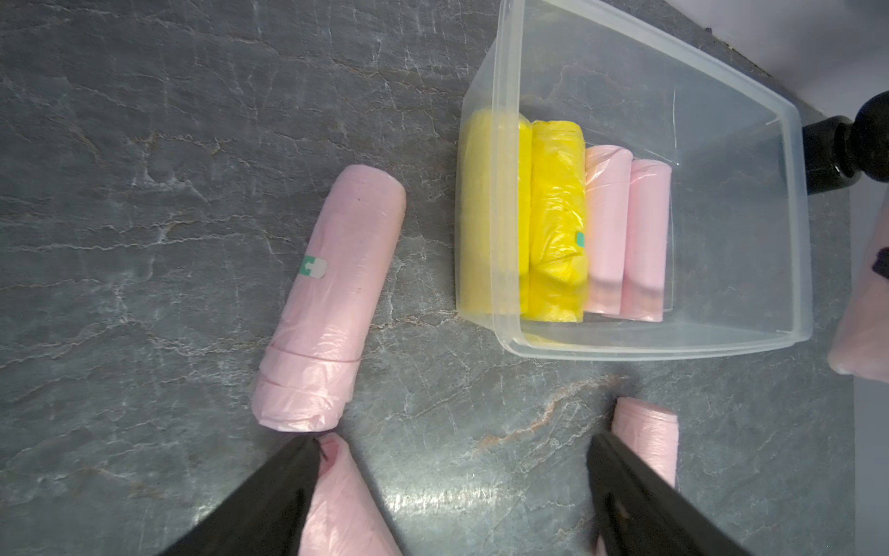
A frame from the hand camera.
Prompt: If a sheet were pulled sideways across the picture so it covered the yellow roll @ (557, 255) before the pink roll @ (313, 352), which side would it come from, left or right?
Response: right

Prompt: From the camera's view, which way should the yellow roll @ (557, 255) not be slid if it is meant to get closer to the pink roll @ (313, 352) sideways: right or left?
Response: right

Prompt: Calling sorted(objects, key=lambda o: o.y) on pixel coordinates with y pointing down, which is first, the pink roll @ (313, 352) or the yellow roll @ (557, 255)?
Response: the yellow roll

